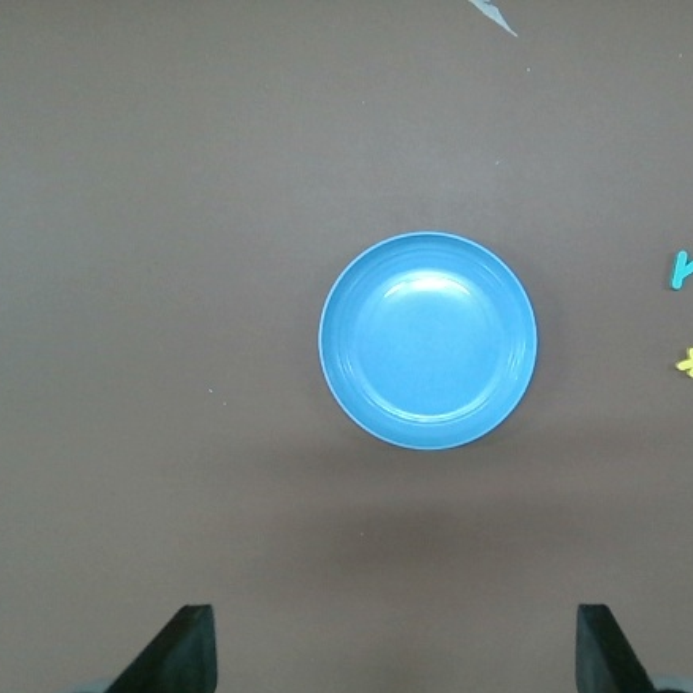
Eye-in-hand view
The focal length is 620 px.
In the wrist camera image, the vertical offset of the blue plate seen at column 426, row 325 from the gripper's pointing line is eight centimetres up.
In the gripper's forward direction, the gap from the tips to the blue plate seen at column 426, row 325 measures forty-one centimetres.
